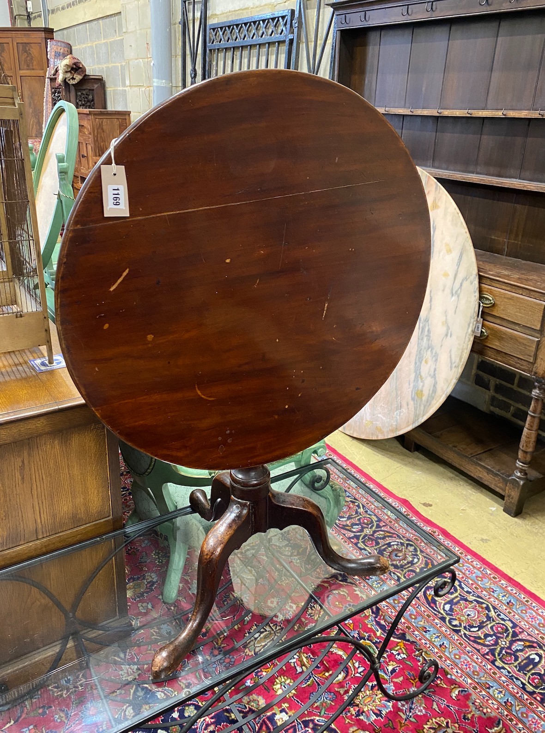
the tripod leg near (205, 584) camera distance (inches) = 66
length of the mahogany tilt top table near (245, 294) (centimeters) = 101
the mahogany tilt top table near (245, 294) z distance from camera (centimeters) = 145
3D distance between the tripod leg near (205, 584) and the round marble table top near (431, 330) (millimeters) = 1398
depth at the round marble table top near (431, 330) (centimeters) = 280
